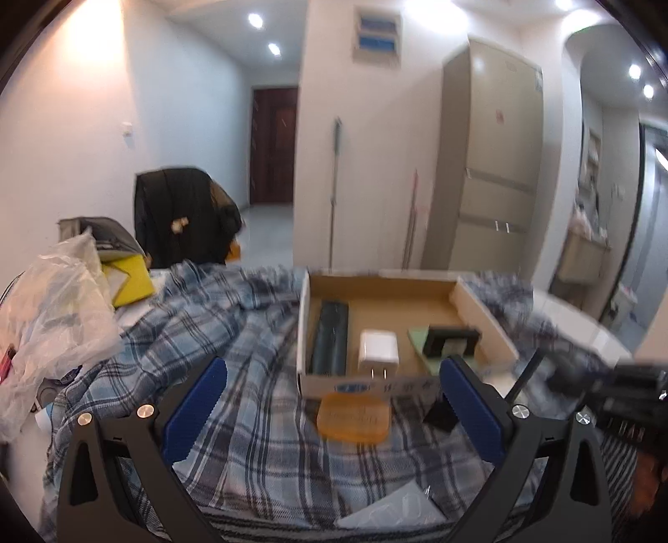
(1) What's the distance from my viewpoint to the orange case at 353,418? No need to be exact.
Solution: 19 cm.
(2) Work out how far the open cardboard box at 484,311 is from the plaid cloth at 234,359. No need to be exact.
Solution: 32 cm.
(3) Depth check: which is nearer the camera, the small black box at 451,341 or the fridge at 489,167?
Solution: The small black box.
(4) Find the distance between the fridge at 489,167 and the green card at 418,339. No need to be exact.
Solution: 125 cm.
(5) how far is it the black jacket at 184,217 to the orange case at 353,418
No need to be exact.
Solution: 139 cm.
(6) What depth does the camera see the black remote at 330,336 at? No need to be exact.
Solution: 29 cm.
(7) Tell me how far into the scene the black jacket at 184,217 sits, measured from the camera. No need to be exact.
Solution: 120 cm.
